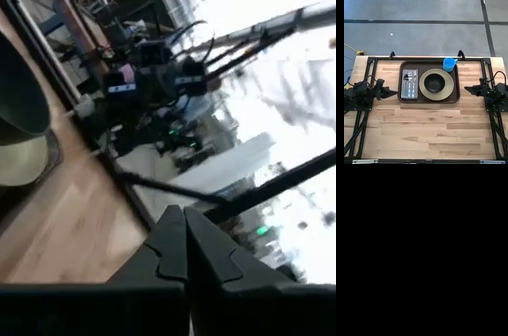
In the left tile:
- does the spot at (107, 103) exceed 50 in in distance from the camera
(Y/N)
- N
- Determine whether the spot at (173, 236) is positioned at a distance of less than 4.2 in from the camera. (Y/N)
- Y
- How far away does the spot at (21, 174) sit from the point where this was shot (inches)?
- 13.0 in
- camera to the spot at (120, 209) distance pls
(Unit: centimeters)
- 69.6 cm
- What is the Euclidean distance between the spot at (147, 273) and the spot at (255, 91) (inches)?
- 163.1 in
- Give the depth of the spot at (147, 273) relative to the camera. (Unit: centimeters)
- 6.2 cm
